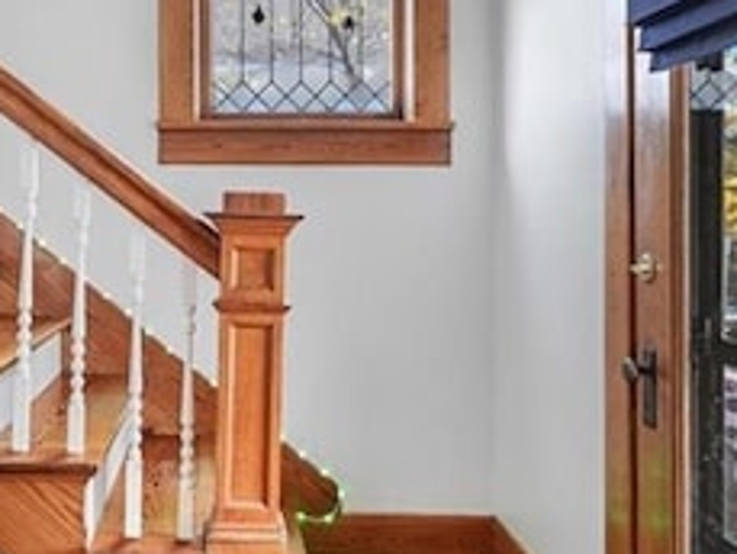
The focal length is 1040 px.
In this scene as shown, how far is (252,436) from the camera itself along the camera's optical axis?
2.26 metres

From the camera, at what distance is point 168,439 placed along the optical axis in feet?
10.6

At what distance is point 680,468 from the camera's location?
2.25 metres

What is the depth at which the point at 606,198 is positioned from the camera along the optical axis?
258 centimetres

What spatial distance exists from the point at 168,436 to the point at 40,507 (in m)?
1.06

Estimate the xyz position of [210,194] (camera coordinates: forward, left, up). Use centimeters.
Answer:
(352, 55, 28)

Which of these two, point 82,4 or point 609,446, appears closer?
point 609,446

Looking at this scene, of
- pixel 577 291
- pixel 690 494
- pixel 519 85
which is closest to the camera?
pixel 690 494

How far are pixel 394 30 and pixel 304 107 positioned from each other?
414 millimetres

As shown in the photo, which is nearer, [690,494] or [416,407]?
[690,494]

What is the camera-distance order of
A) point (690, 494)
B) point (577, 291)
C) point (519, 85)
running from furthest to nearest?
point (519, 85)
point (577, 291)
point (690, 494)

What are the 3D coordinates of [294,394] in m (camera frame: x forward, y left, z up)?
(3.60, 0.27, -0.41)

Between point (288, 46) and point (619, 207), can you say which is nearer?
point (619, 207)

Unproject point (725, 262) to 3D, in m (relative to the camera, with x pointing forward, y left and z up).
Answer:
(2.09, -0.65, 0.03)

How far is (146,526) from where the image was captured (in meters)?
2.44

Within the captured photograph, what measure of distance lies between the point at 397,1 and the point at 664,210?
171 centimetres

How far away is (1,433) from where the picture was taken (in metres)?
2.38

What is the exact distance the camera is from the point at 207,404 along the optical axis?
3383 millimetres

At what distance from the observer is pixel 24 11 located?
3396mm

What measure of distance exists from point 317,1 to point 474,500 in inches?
71.4

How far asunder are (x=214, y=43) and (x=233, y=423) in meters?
1.79

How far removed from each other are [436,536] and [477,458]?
0.98 ft

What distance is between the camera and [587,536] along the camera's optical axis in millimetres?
2777
